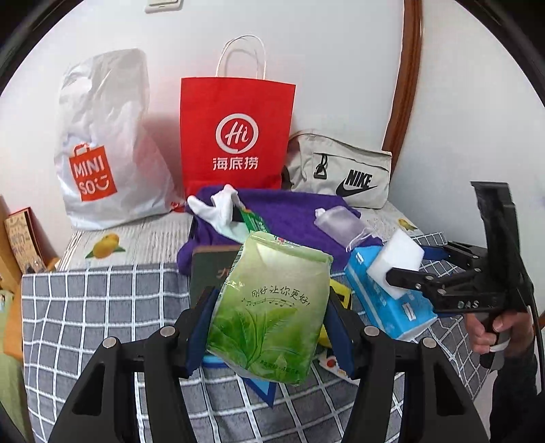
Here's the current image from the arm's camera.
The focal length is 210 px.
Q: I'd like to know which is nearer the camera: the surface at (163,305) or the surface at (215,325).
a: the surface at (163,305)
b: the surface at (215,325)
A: b
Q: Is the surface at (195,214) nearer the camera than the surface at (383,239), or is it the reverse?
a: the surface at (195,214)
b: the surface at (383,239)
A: a
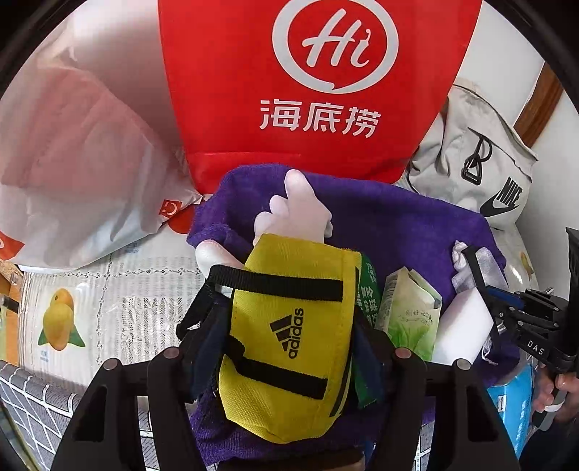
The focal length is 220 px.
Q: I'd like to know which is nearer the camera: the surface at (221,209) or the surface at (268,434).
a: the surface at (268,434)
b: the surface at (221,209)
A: a
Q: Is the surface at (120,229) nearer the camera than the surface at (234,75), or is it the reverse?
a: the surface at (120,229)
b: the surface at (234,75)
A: b
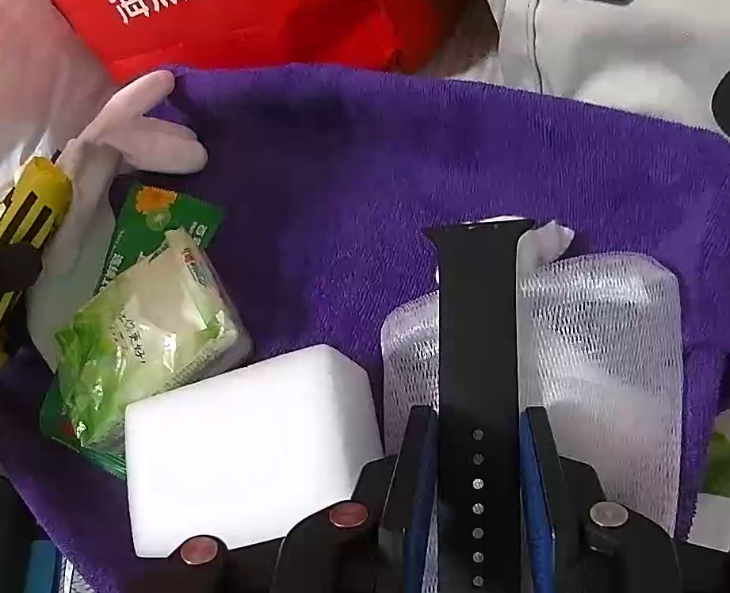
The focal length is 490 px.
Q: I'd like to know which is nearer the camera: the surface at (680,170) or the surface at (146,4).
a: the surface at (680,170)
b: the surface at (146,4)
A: a
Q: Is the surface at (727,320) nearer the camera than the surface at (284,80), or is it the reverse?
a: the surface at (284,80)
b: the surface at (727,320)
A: b
